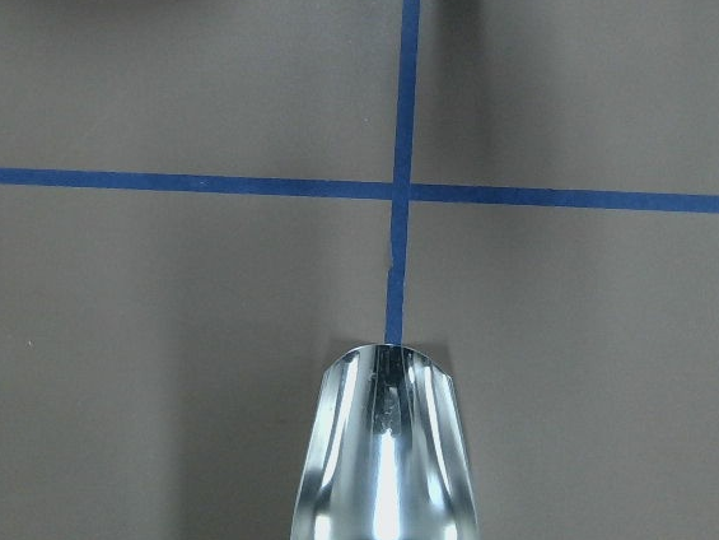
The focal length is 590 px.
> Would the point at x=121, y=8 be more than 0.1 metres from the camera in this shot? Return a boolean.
true
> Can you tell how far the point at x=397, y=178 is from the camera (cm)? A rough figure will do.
34 centimetres
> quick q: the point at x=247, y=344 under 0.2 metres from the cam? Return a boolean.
false
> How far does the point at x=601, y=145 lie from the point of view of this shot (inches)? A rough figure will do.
13 inches
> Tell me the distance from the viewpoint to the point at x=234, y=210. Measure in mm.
348 millimetres
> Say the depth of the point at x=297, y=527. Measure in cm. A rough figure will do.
32 centimetres
